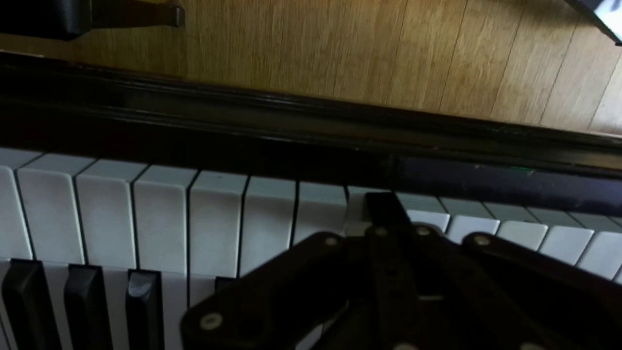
- can see the white key: yes
- viewer distance to the spot at column 114, row 83: 190 millimetres
